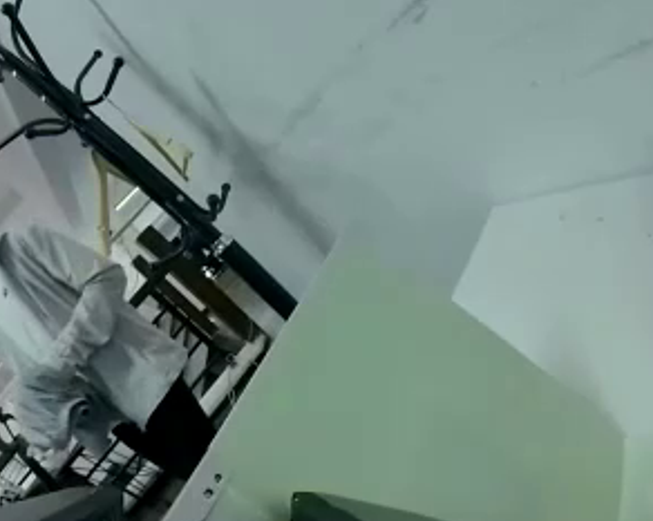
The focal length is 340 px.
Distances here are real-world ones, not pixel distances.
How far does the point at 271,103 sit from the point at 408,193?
0.970ft

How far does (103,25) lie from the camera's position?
2.074 ft

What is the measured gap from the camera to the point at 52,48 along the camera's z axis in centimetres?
77.1

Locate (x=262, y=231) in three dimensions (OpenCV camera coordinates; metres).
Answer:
(-0.186, -0.090, 1.023)

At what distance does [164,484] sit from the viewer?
1.72 m

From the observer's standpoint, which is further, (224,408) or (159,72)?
(224,408)

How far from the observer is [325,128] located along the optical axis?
0.62 metres

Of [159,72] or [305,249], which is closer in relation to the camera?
[159,72]

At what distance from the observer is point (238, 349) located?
248.6cm

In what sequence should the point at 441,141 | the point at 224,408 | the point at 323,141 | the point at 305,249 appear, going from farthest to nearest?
the point at 224,408
the point at 305,249
the point at 323,141
the point at 441,141

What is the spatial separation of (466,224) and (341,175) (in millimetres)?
245

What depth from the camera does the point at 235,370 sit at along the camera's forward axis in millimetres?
2271

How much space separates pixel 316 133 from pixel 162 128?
1.674ft

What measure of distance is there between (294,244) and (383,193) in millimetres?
382

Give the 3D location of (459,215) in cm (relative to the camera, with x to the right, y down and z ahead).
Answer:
(22.5, -7.8, 60.5)

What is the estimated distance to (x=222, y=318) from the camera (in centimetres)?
248.1

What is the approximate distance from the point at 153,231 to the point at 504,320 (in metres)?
2.31

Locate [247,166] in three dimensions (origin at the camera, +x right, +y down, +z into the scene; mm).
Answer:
(-184, -235, 825)

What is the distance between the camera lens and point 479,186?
0.54 metres

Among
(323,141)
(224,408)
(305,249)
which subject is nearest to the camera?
(323,141)

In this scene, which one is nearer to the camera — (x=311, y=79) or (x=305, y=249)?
(x=311, y=79)

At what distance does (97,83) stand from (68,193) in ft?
8.81

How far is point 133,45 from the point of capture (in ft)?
2.15
